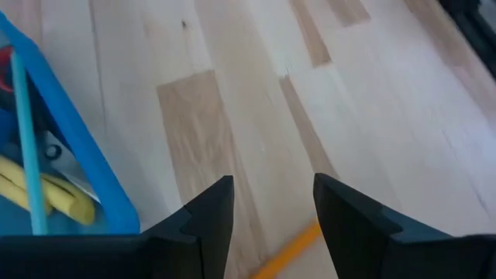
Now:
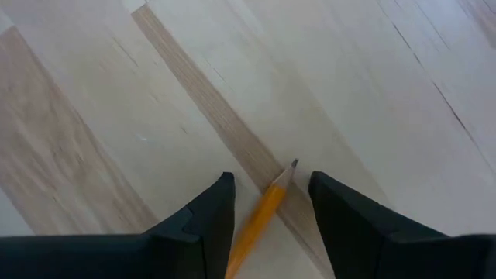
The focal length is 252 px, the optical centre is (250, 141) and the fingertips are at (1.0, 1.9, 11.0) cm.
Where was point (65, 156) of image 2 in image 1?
[212, 145]
